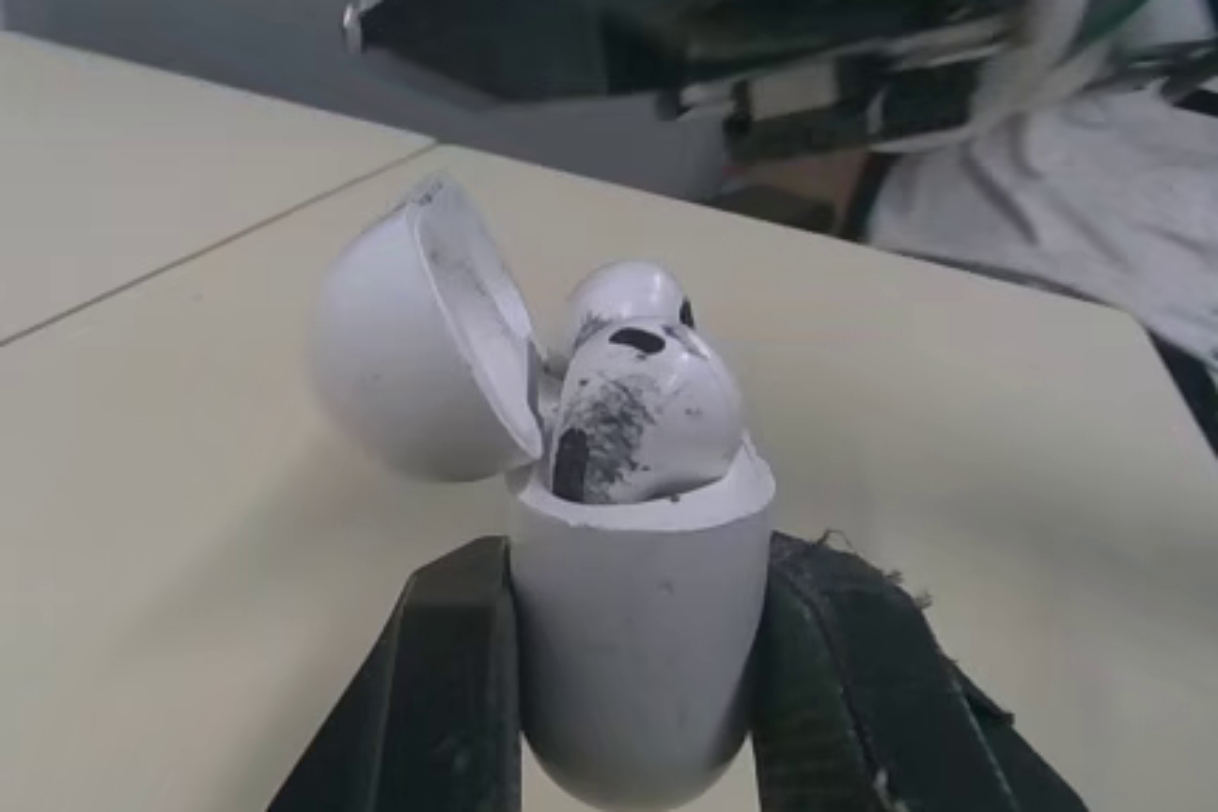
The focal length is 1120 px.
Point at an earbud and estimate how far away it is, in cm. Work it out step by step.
Position in the image: (649, 404)
Edge pixels: (556, 411), (740, 411)
Size in the image = 740 - 556 = 184 px
True size ~ 1.3 cm
Depth = focal length * true size / size in the image = 1120 * 1.3 / 184 = 7.9 cm
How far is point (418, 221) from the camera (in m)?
0.079
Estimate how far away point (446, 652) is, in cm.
7.4
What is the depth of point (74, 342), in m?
0.345
